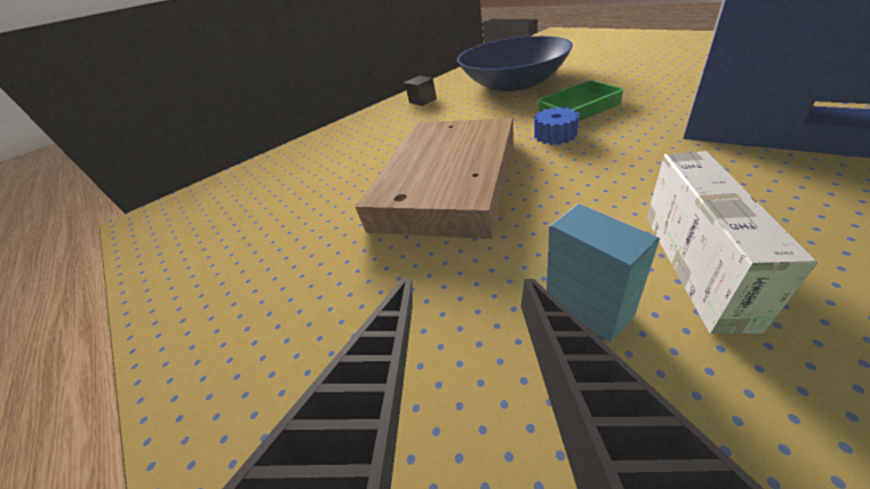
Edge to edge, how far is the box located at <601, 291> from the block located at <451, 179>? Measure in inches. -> 2.7
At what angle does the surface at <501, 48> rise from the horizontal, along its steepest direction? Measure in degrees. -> 59
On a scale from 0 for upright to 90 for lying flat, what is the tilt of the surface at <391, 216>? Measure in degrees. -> 0
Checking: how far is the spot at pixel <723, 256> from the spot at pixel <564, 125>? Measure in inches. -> 8.9
